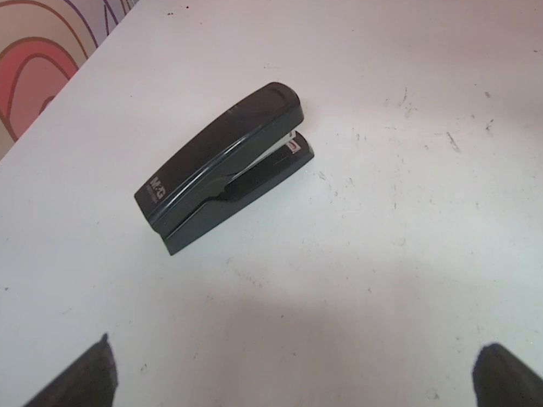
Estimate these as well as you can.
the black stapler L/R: Left
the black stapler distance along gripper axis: 112 mm
